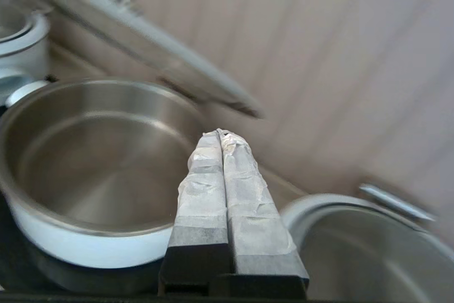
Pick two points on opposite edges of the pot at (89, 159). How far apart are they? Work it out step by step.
Physical span ≈ 34.3 cm
Endpoints: (50, 280), (116, 79)
Span in the image = √((116 - 50)² + (280 - 79)²) = 212 px
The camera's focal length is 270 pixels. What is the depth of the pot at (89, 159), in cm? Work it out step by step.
Distance from the camera = focal length · physical span / span in the image = 270 · 34.3 / 212 = 43.7 cm
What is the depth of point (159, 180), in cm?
47.9
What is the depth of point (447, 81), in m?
0.343
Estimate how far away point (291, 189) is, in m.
0.550
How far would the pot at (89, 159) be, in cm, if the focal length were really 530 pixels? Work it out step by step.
Distance from the camera = focal length · physical span / span in the image = 530 · 34.3 / 212 = 85.8 cm
